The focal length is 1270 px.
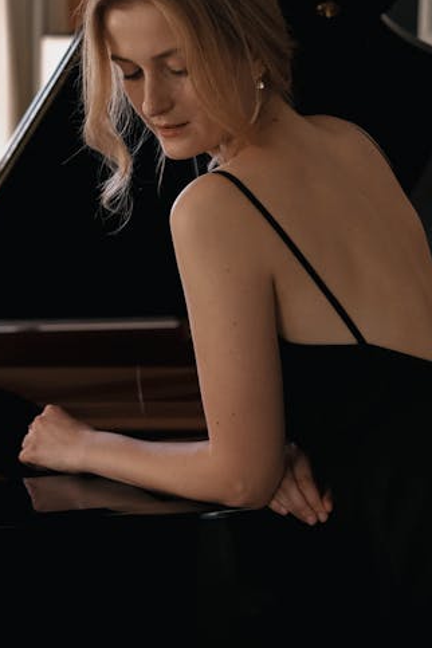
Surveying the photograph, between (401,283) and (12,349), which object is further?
(12,349)

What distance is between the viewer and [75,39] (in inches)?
72.5

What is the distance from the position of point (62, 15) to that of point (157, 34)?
16.1 feet

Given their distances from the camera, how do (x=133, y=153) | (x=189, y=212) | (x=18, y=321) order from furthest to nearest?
(x=18, y=321) > (x=133, y=153) > (x=189, y=212)

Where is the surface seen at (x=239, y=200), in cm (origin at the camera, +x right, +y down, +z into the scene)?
(2, -13, 134)

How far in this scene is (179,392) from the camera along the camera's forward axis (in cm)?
253

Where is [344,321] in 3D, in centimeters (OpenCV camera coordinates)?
(14, 0, 138)

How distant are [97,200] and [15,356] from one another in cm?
55

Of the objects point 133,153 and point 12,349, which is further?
point 12,349

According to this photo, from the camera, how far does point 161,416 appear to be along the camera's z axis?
2.28 metres

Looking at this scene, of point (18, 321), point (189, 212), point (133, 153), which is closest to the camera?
point (189, 212)

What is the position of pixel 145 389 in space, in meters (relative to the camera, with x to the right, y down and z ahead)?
(-0.14, 0.13, 2.55)

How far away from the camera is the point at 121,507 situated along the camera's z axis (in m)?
1.53

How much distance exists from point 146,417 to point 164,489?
0.73 m

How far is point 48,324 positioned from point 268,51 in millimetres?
1640

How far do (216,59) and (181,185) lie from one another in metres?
1.17

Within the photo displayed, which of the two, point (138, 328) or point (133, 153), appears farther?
point (138, 328)

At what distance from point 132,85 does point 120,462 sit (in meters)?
0.46

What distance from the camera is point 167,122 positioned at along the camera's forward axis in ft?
4.72

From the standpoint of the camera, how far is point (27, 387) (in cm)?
258

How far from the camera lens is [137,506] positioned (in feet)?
5.06

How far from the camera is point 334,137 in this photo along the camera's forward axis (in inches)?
59.6

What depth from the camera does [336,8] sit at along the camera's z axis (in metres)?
2.31
